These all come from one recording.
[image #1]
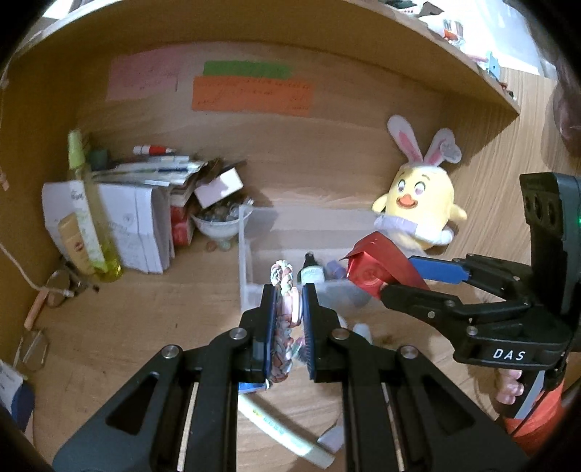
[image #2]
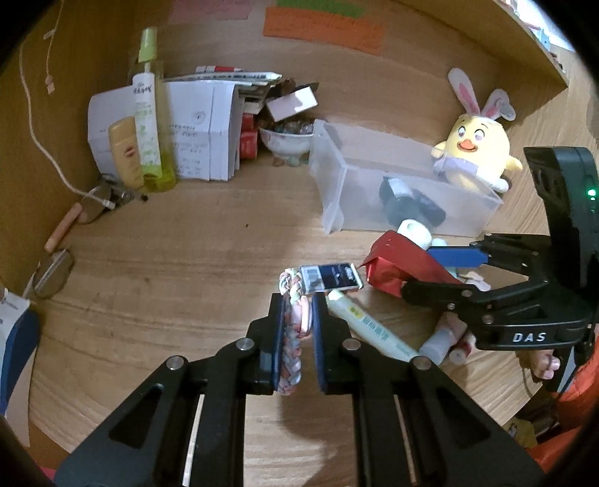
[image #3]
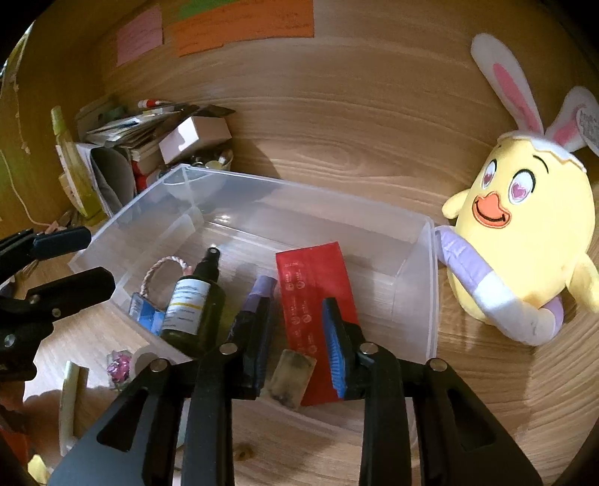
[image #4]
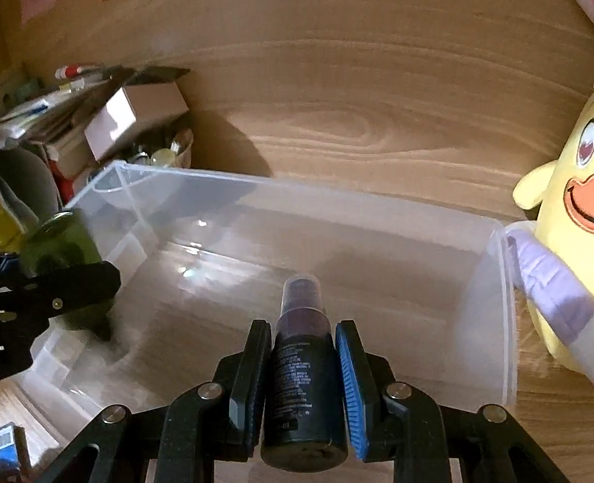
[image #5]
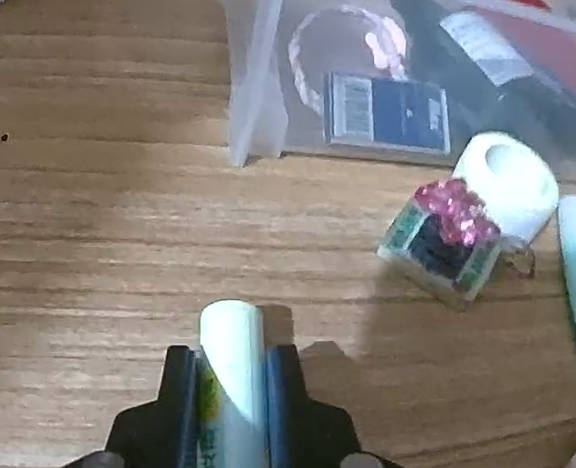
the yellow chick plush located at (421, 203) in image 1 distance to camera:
35.6 cm
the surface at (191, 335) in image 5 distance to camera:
14.1 cm
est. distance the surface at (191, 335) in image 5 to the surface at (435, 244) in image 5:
7.8 cm
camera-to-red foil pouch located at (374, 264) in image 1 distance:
14.1 cm
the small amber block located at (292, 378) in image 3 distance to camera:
13.5 cm
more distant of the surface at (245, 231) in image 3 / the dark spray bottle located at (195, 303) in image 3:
the surface at (245, 231) in image 3
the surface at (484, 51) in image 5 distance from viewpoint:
16.1 cm
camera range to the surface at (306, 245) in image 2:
22.3 cm
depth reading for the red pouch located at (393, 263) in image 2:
15.0 cm
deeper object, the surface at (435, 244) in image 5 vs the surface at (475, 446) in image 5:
the surface at (435, 244) in image 5
